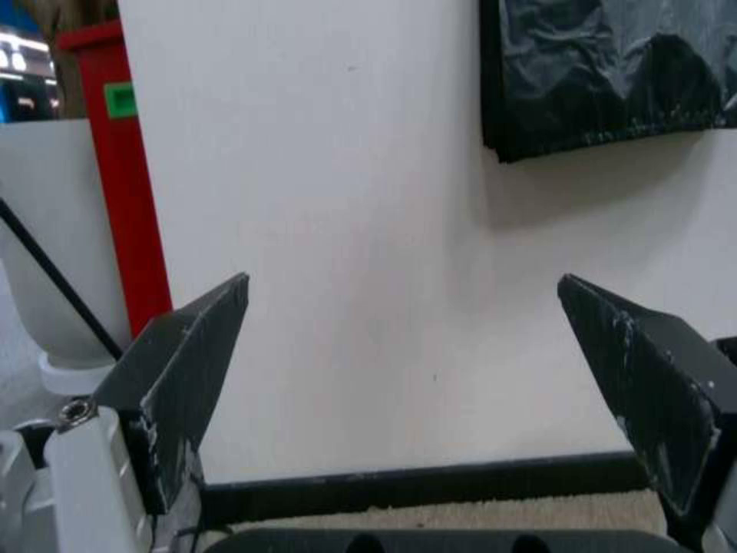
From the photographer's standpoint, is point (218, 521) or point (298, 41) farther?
point (218, 521)

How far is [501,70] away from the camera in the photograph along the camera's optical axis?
396 millimetres

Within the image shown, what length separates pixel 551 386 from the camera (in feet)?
1.794

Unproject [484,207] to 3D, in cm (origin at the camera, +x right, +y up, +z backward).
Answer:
(15.0, 6.7, -49.0)

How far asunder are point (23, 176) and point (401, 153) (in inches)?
28.34

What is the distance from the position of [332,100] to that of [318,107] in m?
0.018

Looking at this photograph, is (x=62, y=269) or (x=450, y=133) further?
(x=62, y=269)

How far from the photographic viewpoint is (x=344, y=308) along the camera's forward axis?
526 millimetres

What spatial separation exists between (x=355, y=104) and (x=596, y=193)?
0.322m

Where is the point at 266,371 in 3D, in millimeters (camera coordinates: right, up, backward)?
(-153, -105, -554)

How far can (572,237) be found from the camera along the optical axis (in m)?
0.497

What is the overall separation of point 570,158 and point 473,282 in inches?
6.64

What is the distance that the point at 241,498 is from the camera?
59.5 centimetres

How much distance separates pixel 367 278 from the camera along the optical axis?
0.515m

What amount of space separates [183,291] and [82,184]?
14.37 inches

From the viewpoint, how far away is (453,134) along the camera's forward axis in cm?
46.9

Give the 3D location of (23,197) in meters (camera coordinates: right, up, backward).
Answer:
(-0.654, 0.112, -0.700)

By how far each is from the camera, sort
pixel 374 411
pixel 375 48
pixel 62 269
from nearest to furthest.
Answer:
pixel 375 48 → pixel 374 411 → pixel 62 269

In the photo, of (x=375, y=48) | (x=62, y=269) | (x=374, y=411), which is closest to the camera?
(x=375, y=48)

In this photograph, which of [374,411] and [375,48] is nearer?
[375,48]

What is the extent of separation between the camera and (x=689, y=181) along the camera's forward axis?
478mm

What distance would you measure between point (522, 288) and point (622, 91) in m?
0.211

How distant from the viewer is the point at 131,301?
26.58 inches
